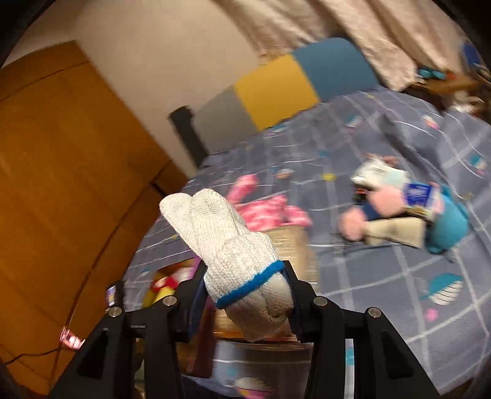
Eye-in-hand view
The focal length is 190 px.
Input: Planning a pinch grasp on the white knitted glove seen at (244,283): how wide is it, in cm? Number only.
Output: 4
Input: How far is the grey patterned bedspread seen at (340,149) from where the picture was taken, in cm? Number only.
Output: 52
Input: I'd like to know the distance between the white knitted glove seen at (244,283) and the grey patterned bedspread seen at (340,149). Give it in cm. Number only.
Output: 58
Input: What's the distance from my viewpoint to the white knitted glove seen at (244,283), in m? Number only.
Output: 0.09
